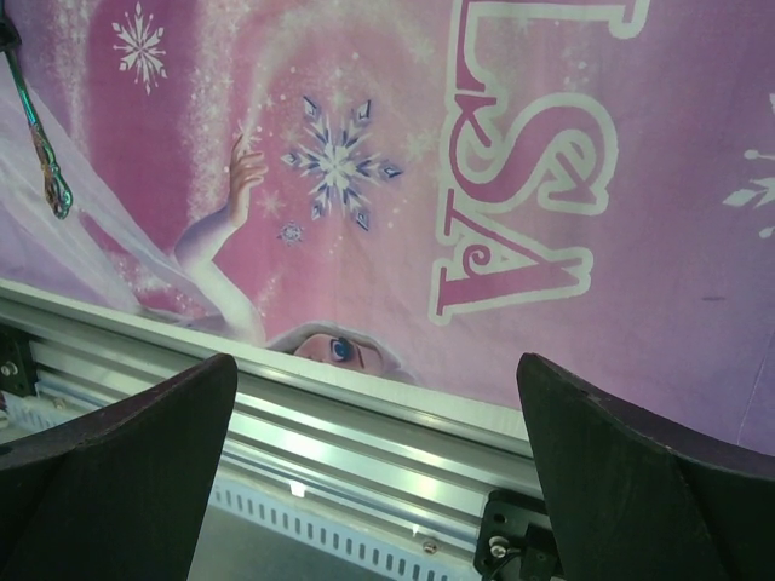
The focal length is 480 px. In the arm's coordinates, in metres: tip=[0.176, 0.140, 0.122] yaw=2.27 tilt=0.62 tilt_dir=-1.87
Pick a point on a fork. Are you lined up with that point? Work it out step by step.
Fork: pixel (39, 138)
Spot straight below the gripper: (454, 264)
Gap right in the image ≈ -0.286 m
Gap up in the image ≈ 0.055 m
Image right, in the arm's axes = (cos(yaw), sin(yaw)) = (cos(2.27), sin(2.27)) = (-0.644, 0.765)
Image up, in the arm's axes = (-sin(yaw), cos(yaw)) = (-0.765, -0.644)
Move = gap right * image right + gap up * image up = -0.286 * (-0.644, 0.765) + 0.055 * (-0.765, -0.644) = (0.142, -0.254) m
Target = tip + move = (0.176, 0.140) + (0.142, -0.254) = (0.318, -0.114) m
Length of the move = sqrt(0.142^2 + (-0.254)^2) = 0.291 m
Lined up (within 0.02 m)? 0.291 >= 0.02, so no
